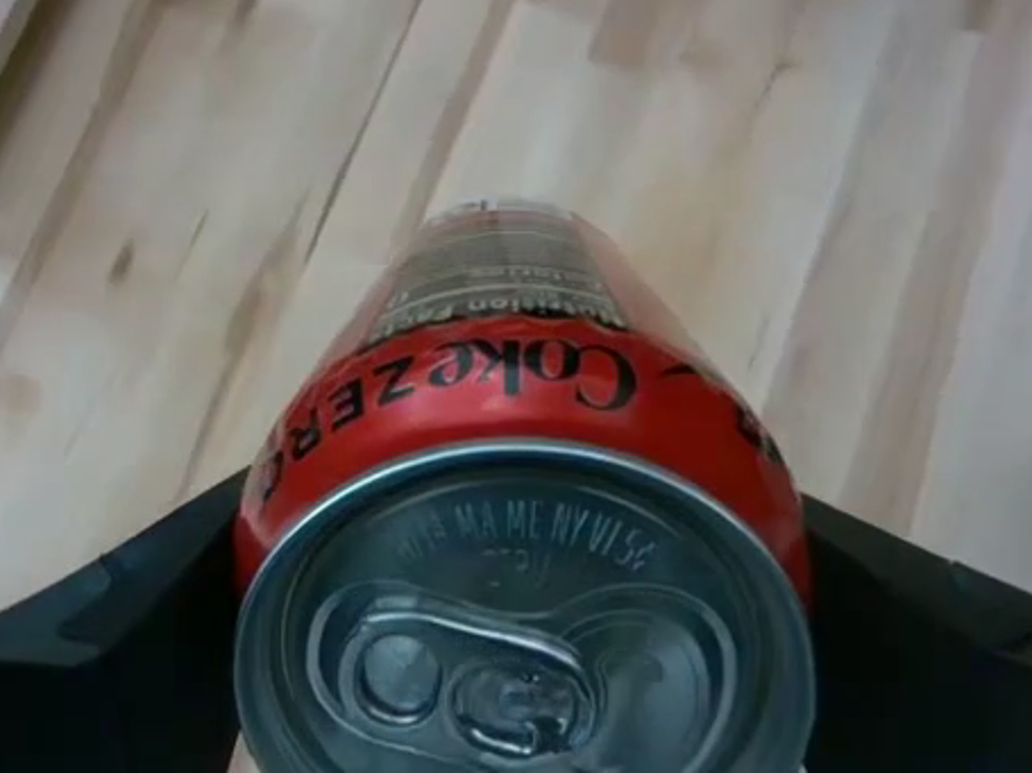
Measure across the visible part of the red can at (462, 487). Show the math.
Physical size ≈ 5.8 cm
Edges: (248, 487), (792, 487)
Apparent size = 792 - 248 = 544 px
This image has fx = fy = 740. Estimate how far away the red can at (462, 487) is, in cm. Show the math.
Distance = focal length × physical size / apparent size = 740 × 5.8 / 544 = 7.9 cm
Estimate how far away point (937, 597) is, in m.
0.066
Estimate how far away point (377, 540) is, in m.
0.072
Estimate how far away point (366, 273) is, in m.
0.349
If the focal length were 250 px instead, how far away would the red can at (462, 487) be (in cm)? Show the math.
Distance = focal length × physical size / apparent size = 250 × 5.8 / 544 = 2.7 cm
